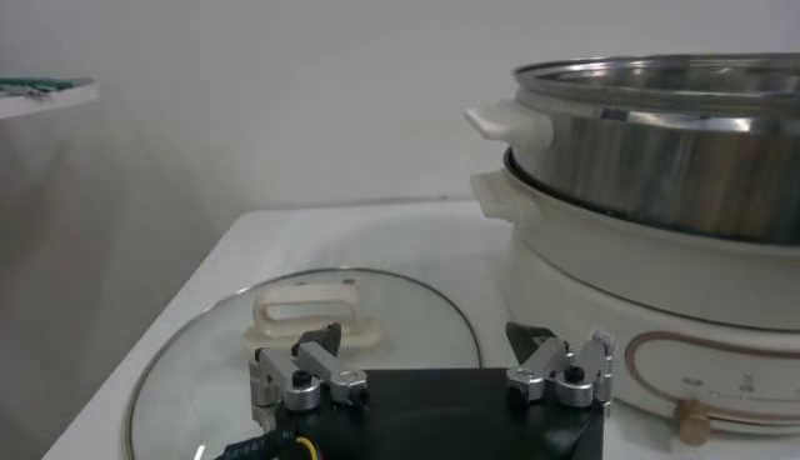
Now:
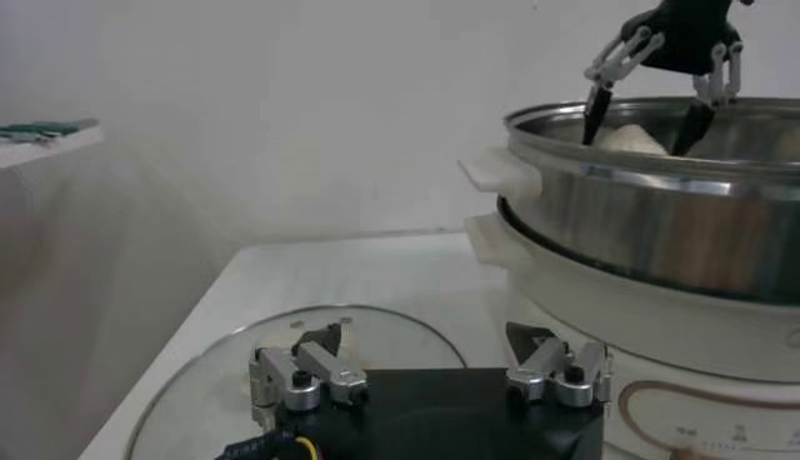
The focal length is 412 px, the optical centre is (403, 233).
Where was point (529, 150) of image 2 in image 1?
[539, 98]
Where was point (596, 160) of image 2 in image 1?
[611, 101]
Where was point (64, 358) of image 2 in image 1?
[68, 324]
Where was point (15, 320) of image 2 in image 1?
[18, 286]
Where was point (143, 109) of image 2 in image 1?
[140, 70]
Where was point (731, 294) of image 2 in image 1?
[747, 238]
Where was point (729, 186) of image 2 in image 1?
[750, 122]
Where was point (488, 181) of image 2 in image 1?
[496, 129]
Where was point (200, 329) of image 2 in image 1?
[202, 290]
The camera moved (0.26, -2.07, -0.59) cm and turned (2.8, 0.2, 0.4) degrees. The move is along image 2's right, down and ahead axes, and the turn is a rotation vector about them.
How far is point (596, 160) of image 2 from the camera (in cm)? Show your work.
In image 1: (611, 101)
Lens distortion: small
With the camera's turn undone = (611, 101) rotated by (-2.8, -0.2, -0.4) degrees = (605, 122)
Disparity in y = 122 − 160 = -38 px
Pixels from centre = 122 − 233 = -111 px
Depth = (focal length × move down − pixels from centre × move ahead) ÷ disparity = (412 × (-2.07) − (-111) × (-0.59)) ÷ (-38) = (-852.84 − 65.49) ÷ (-38) = -918.33 ÷ (-38) = 24.2 cm
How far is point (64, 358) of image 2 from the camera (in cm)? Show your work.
In image 1: (68, 324)
Lens distortion: small
With the camera's turn undone = (68, 324) rotated by (-2.8, -0.2, -0.4) degrees = (62, 348)
Disparity in y = 348 − 358 = -10 px
Pixels from centre = 348 − 233 = 115 px
Depth = (focal length × move down − pixels from centre × move ahead) ÷ disparity = (412 × (-2.07) − 115 × (-0.59)) ÷ (-10) = (-852.84 − (-67.85)) ÷ (-10) = -784.99 ÷ (-10) = 78.5 cm
